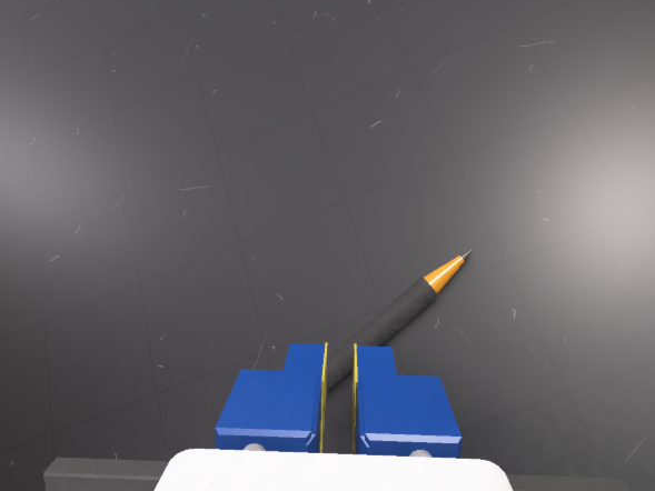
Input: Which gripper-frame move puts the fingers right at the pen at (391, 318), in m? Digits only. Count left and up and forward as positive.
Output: (-0.019, +0.006, +0.034)
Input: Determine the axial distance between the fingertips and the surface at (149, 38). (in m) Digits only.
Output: 0.154
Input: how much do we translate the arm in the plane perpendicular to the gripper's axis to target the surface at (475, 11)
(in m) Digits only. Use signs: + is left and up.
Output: (-0.062, +0.130)
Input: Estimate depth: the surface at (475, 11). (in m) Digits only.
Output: 0.246
